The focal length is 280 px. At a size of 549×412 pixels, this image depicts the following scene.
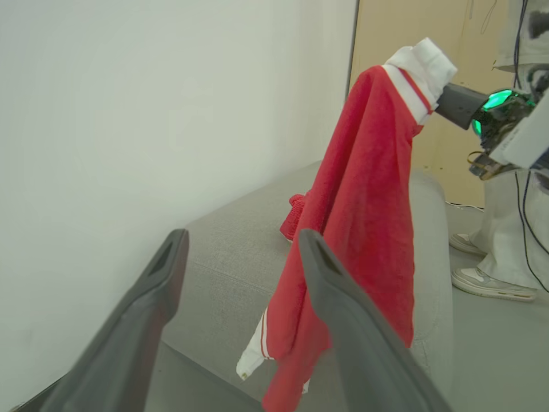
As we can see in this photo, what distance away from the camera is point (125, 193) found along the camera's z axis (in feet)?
1.867

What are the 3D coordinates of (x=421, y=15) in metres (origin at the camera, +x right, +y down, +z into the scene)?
(0.745, -0.964, 1.451)

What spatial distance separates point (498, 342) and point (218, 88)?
99.5 cm

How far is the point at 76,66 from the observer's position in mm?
433

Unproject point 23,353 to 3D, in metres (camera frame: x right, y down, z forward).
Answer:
(-0.463, 0.273, 0.445)

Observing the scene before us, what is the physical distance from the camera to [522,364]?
654 millimetres

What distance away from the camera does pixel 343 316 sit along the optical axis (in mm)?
78

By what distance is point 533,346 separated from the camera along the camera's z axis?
0.713 meters

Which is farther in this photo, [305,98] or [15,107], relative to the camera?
[305,98]

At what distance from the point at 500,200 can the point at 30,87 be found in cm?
117.7

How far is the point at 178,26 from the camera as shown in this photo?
58.3 cm

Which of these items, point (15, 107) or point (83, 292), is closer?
point (15, 107)

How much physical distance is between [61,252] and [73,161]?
0.170 meters

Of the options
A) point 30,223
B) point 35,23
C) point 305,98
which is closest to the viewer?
point 35,23

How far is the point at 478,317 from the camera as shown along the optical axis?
2.670 feet

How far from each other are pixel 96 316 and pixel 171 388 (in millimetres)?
229

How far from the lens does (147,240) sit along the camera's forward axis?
649 mm

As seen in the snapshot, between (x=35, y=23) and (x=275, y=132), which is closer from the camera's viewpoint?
(x=35, y=23)

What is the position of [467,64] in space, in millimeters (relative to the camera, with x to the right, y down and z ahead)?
(1040, -759, 1556)

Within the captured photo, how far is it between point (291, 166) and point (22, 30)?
1.031 m

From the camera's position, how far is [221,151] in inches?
32.25

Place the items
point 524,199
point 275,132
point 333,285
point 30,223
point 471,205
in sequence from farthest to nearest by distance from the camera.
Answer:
1. point 471,205
2. point 275,132
3. point 524,199
4. point 30,223
5. point 333,285

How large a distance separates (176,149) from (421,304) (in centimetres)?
58.9
